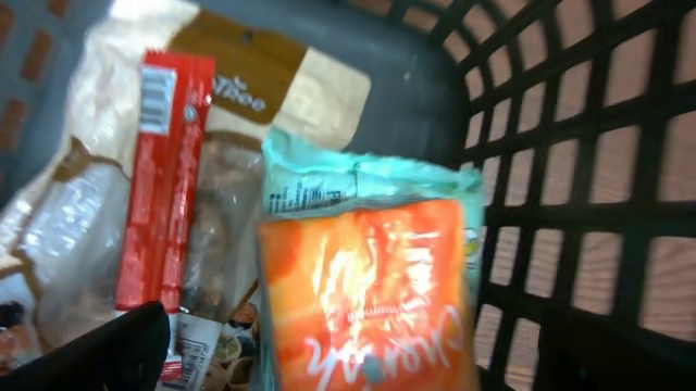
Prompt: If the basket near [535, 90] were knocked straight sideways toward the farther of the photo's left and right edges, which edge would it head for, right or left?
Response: Left.

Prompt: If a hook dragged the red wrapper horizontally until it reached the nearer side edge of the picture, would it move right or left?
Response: Left.

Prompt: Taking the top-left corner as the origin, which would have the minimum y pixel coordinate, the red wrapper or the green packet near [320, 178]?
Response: The red wrapper.

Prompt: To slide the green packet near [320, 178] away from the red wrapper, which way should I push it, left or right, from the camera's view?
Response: Right.

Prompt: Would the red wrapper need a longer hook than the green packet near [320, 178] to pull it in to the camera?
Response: Yes.

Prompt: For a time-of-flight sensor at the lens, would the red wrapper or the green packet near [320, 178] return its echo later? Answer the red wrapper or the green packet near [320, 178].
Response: The red wrapper.

